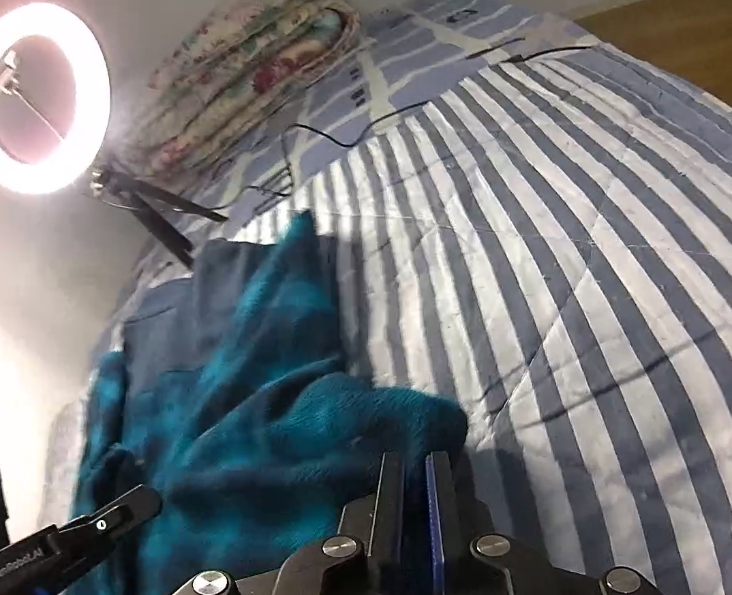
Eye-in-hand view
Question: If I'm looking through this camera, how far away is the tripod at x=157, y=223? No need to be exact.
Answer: That's 52 centimeters.

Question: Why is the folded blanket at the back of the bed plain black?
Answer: It isn't plain black; it is a pale blanket with a colourful floral pattern.

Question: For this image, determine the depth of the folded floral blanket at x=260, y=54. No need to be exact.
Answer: About 83 centimeters.

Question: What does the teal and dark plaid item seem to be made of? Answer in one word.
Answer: Fleece

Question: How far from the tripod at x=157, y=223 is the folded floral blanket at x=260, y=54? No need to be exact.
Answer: About 54 centimeters apart.

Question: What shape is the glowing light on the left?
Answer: It is shaped like a ring.

